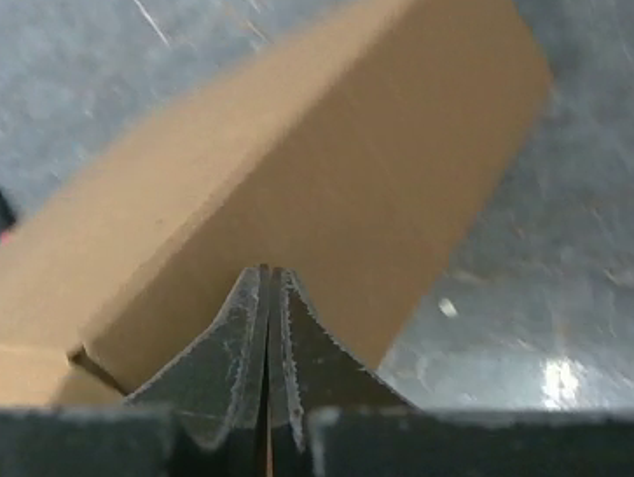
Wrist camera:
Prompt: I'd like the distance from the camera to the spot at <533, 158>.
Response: The spot at <533, 158> sits about 11.7 inches away.

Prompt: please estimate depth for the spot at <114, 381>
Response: 5.5 inches, roughly.

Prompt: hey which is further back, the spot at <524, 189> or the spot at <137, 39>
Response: The spot at <137, 39> is the more distant one.

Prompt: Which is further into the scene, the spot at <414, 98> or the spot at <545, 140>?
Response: Probably the spot at <545, 140>.

